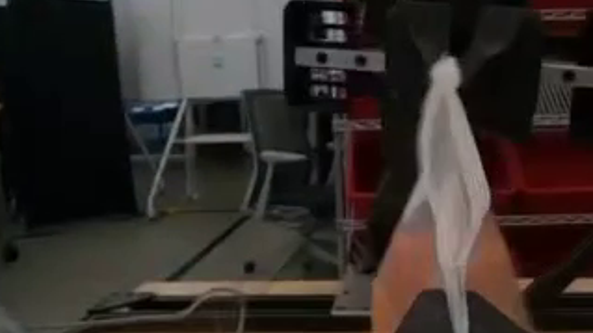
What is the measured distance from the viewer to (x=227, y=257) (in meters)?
3.686

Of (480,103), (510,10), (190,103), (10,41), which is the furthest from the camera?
(190,103)

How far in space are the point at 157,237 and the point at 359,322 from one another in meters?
3.823

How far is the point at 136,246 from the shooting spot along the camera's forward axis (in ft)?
13.657

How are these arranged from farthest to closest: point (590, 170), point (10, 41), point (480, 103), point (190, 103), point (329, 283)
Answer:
point (190, 103) → point (10, 41) → point (590, 170) → point (329, 283) → point (480, 103)

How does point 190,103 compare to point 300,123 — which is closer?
point 300,123

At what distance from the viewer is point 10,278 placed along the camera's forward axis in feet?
12.000

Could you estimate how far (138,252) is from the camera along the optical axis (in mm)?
4053

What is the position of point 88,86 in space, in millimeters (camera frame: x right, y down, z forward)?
(-1473, -565, 4695)

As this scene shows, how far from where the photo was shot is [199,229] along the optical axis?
176.58 inches

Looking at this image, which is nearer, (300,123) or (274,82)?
(300,123)

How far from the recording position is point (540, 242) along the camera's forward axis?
6.202 ft

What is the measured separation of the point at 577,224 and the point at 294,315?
1.453 m

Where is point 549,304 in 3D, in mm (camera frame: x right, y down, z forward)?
(288, 156, 643)

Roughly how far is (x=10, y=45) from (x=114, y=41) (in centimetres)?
71.1

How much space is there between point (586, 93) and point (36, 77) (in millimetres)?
4639

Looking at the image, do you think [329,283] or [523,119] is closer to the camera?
[523,119]

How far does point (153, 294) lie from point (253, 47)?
4.126m

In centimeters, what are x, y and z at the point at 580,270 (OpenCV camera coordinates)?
(31.9, 11.6, 63.1)

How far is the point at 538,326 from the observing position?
634mm

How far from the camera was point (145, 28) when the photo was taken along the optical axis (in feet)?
16.422

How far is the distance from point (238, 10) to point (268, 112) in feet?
5.907

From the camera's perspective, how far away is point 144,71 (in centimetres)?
504.4
